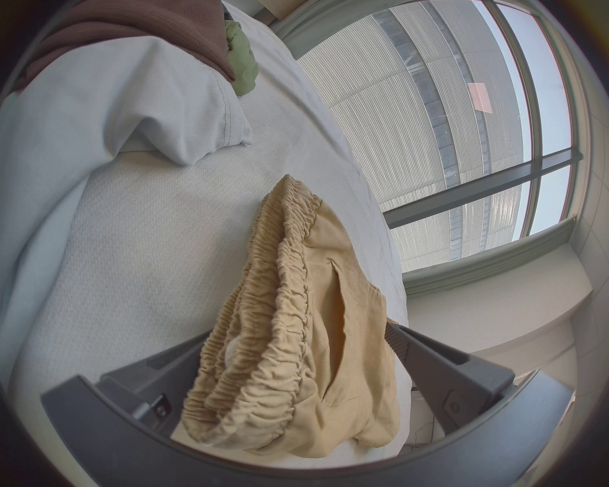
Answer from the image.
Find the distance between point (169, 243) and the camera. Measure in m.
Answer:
0.08m
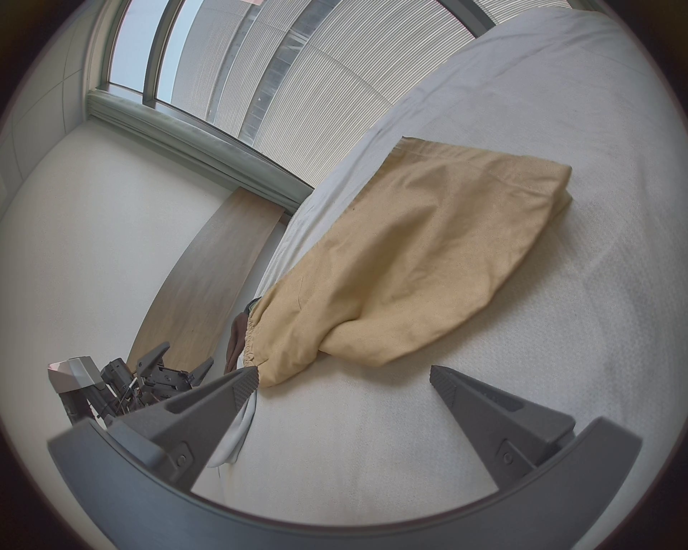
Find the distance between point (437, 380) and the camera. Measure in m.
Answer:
0.08m
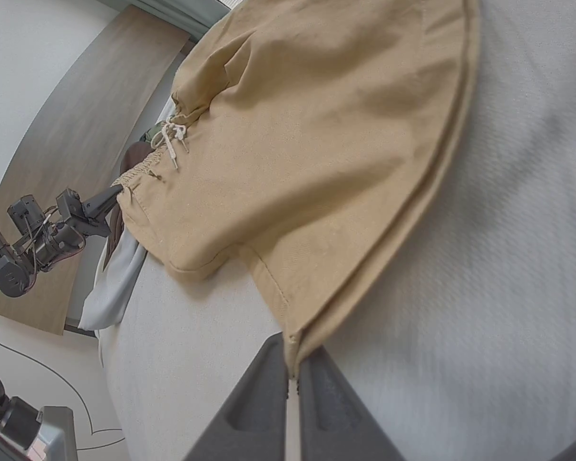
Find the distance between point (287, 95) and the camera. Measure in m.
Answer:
0.15m
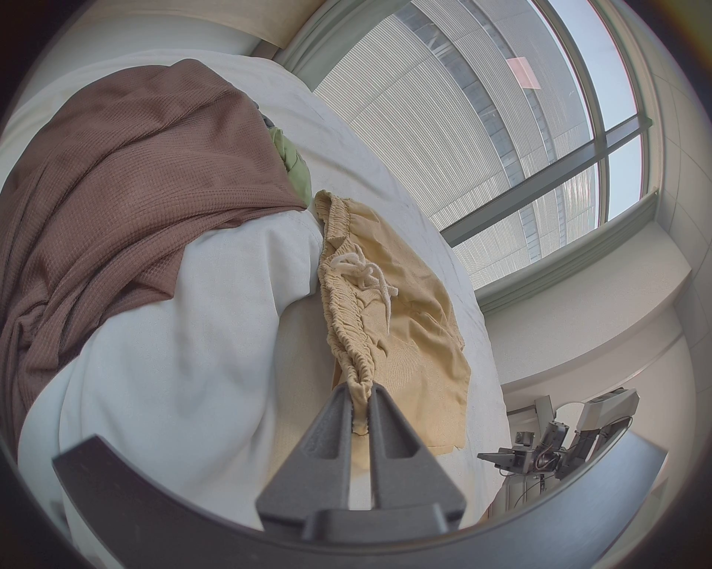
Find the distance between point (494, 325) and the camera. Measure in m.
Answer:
1.72m
